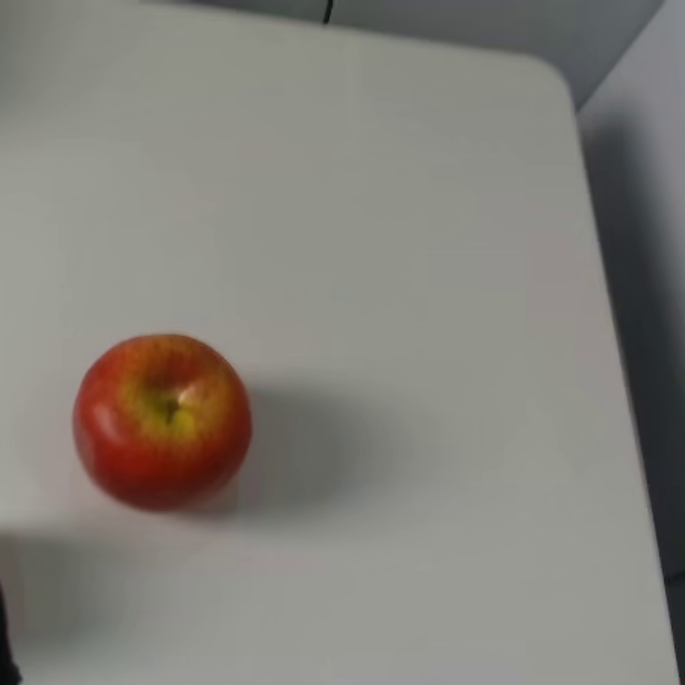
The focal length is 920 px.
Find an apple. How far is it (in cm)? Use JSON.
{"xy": [162, 415], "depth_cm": 40.3}
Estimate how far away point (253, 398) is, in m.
0.489
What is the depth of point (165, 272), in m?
0.508
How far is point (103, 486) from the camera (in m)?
0.409
